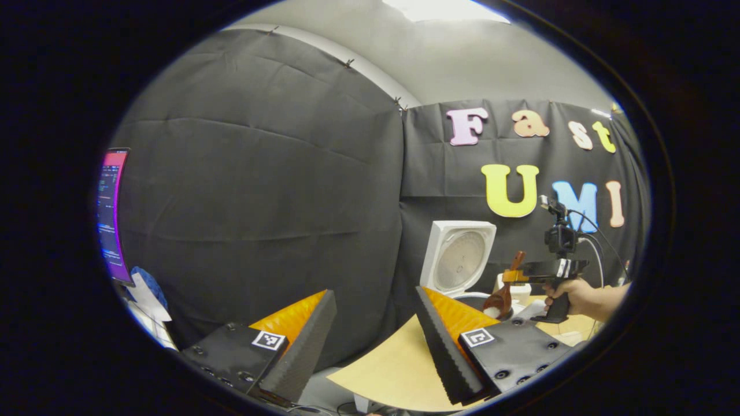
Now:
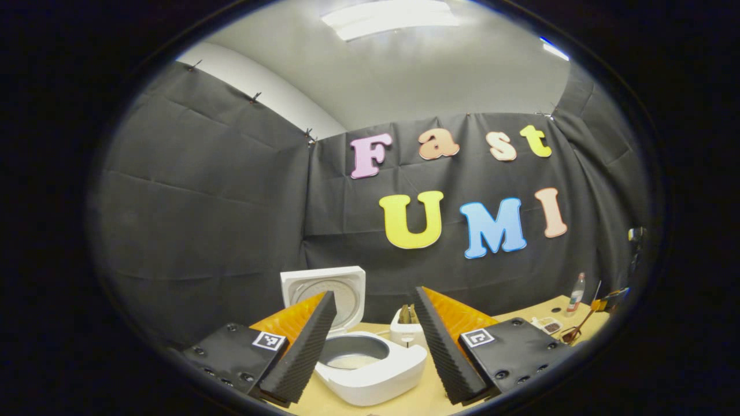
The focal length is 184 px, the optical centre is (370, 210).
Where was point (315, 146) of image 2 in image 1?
[408, 113]
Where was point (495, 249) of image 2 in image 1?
[575, 228]
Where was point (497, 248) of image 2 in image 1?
[577, 227]
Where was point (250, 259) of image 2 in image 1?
[353, 216]
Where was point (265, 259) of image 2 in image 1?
[364, 218]
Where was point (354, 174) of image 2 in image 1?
[453, 141]
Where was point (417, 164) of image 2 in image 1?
[514, 139]
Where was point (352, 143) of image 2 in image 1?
[449, 113]
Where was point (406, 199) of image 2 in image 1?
[506, 169]
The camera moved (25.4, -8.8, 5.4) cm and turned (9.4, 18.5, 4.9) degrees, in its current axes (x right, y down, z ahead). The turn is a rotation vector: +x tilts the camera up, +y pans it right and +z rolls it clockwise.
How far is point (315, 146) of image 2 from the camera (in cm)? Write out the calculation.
Match in image 1: (408, 113)
Lens distortion: too large to triangulate
Estimated depth ~ 145.6 cm
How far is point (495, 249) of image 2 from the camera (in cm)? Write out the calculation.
Match in image 1: (575, 228)
Lens distortion: too large to triangulate
Estimated depth ~ 75.9 cm
